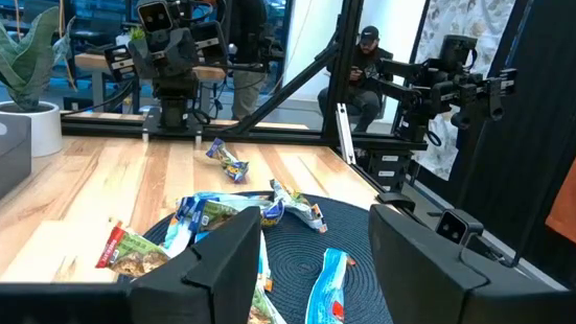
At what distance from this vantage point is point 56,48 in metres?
0.548

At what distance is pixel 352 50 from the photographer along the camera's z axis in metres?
0.749

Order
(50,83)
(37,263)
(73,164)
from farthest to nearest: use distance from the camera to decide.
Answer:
(50,83) → (73,164) → (37,263)

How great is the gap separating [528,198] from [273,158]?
6.432ft

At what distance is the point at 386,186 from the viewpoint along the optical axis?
90.8 centimetres

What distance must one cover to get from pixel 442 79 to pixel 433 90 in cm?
3.9

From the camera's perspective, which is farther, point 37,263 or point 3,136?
point 3,136

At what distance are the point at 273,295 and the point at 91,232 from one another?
228mm

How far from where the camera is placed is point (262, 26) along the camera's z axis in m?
2.127

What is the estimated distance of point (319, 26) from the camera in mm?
4502

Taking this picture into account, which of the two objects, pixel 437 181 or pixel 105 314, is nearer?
pixel 105 314

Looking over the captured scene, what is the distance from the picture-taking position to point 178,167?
0.598 m

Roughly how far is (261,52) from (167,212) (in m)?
1.849

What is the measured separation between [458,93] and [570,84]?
1496 millimetres

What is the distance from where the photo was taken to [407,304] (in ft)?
0.265

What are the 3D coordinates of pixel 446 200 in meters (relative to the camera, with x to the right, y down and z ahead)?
(1.260, 0.303, 2.678)

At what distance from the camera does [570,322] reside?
0.040m

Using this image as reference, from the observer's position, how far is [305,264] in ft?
1.269

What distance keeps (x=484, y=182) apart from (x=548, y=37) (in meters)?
0.946

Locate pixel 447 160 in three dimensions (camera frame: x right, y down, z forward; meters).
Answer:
(1.263, -0.012, 2.669)

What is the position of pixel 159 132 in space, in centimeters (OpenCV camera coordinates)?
(-27.1, -6.3, 71.2)

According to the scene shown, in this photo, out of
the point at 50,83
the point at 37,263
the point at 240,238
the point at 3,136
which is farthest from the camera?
the point at 50,83

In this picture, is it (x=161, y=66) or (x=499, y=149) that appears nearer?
(x=161, y=66)
